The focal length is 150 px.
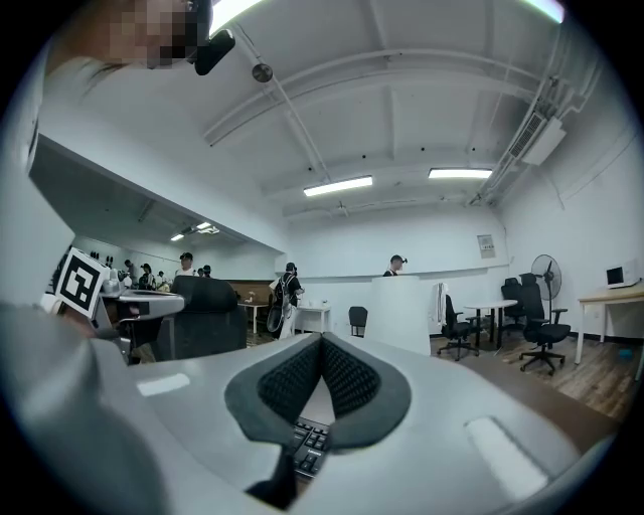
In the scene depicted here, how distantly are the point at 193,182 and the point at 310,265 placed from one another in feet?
10.631

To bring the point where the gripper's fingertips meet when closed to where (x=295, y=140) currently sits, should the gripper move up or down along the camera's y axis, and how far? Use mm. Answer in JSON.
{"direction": "up", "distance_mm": 2077}

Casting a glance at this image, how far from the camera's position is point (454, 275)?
2.937 m

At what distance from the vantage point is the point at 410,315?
0.266 metres

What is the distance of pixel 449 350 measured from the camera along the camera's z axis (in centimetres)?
203.9

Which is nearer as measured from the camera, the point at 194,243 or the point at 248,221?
the point at 248,221

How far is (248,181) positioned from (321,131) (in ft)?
5.986

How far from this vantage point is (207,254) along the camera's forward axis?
5717 mm

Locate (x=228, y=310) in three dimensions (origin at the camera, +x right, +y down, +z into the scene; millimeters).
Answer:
(-507, 293, 739)

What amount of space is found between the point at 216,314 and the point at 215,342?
0.147 metres

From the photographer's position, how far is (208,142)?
1.896 meters

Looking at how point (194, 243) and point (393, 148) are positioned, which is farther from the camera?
point (194, 243)

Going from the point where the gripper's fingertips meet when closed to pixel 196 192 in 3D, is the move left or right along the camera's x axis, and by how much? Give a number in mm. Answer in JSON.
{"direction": "left", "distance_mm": 1916}

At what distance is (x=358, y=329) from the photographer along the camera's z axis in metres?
3.465

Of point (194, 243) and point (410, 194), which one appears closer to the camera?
point (410, 194)

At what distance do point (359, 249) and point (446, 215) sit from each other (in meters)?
2.452

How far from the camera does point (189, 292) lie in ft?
1.919

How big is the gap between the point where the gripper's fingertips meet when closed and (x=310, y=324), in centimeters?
424.4

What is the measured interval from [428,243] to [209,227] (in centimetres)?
598.1

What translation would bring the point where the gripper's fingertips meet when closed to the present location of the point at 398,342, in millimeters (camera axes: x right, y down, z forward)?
(159, 114, 149)

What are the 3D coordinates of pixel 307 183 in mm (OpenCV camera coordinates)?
(-284, -1547, 2996)

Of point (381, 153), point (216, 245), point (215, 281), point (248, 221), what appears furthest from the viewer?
point (216, 245)

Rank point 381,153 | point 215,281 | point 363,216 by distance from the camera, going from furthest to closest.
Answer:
point 363,216, point 381,153, point 215,281

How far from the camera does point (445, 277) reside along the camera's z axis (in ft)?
9.894

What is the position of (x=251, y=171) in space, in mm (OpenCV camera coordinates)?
(-1508, -1854, 2860)

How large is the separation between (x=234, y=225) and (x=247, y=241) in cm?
261.5

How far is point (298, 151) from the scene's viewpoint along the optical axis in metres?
2.465
